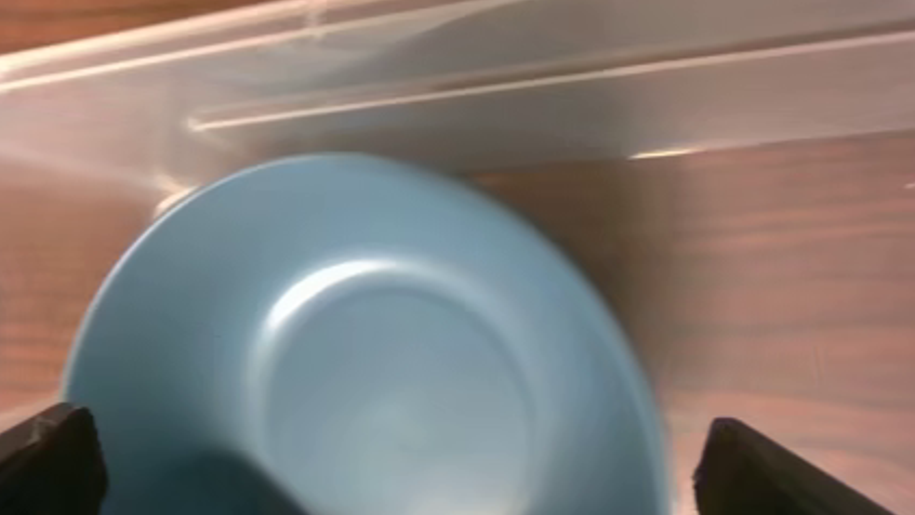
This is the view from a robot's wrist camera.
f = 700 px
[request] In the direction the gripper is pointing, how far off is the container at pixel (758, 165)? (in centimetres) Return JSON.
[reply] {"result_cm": 13.3}
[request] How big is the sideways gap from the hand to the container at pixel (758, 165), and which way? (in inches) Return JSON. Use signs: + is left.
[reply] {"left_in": -4.5}
